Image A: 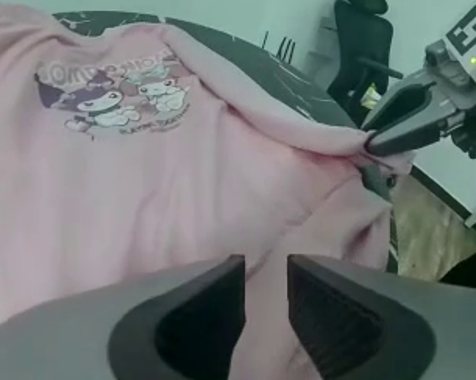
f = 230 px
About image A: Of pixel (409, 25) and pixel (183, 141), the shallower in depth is pixel (183, 141).
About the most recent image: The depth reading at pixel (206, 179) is 20.5 centimeters.
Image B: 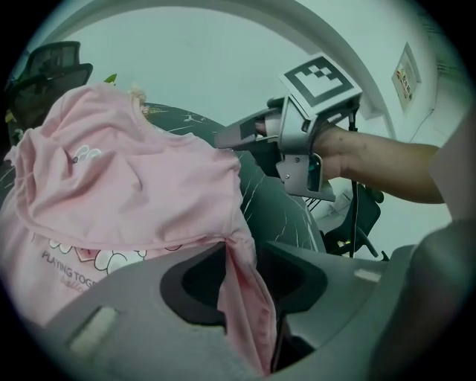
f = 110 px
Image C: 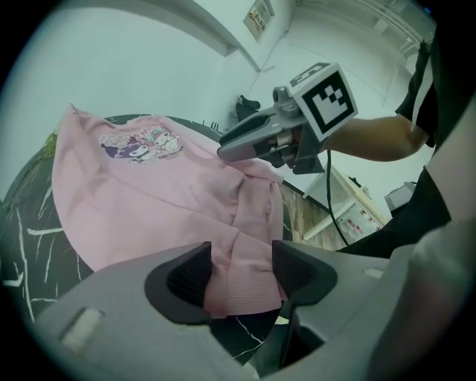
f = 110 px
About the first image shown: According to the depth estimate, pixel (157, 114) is 25.0 centimeters from the camera.
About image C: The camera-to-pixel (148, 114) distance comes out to 40.2 centimeters.
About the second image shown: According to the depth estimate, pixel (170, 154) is 14.9 centimeters from the camera.
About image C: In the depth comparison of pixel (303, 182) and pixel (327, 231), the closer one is pixel (327, 231).
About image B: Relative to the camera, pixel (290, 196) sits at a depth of 26.3 centimeters.
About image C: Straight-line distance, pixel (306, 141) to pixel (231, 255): 16.0 centimeters.
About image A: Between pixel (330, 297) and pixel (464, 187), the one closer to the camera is pixel (330, 297).
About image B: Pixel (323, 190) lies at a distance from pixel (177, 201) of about 16.0 centimeters.
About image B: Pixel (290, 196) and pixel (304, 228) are 8.7 centimeters apart.
